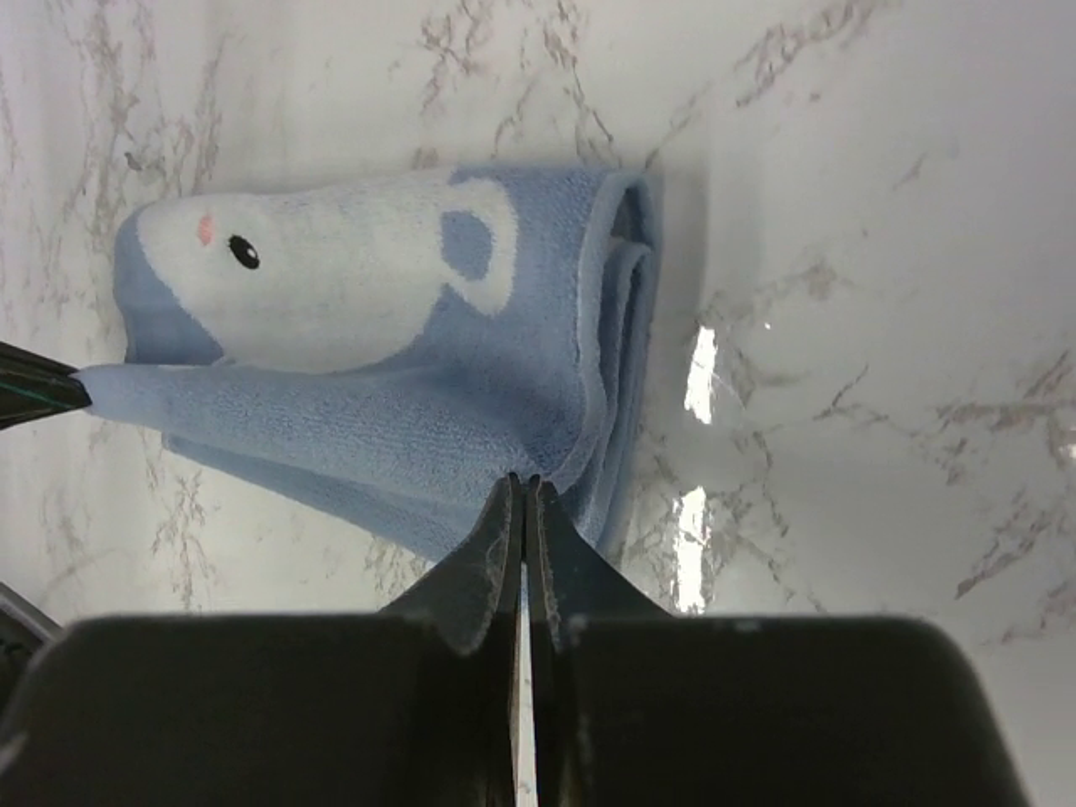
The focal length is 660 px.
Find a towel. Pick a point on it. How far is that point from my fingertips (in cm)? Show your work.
Where the fingertips would meet: at (526, 496), depth ≈ 14.9 cm
Towel: at (367, 348), depth ≈ 23.1 cm
Forward = object depth − fingertip depth = 23.1 − 14.9 = 8.2 cm
Right of the fingertips ≈ -5.7 cm
Down from the fingertips ≈ -4.0 cm
Total distance = √(forward² + right² + down²) = √(8.2² + (-5.7)² + (-4.0)²) = 10.8 cm
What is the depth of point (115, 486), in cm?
39.2
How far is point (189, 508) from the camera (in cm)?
33.9
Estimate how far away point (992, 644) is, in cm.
13.7
